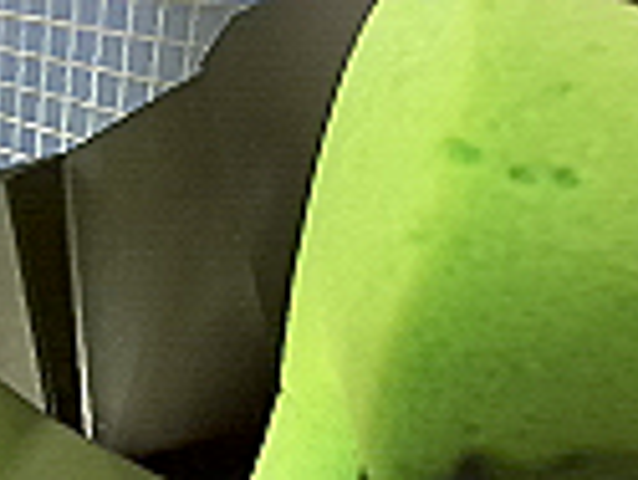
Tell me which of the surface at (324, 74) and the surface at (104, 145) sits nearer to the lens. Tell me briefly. The surface at (324, 74), it seems.
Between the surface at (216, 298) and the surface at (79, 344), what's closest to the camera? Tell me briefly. The surface at (216, 298), I think.
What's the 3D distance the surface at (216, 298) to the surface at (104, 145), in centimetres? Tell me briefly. Approximately 16.8 cm.
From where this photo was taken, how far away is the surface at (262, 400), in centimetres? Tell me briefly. About 26.8 cm.
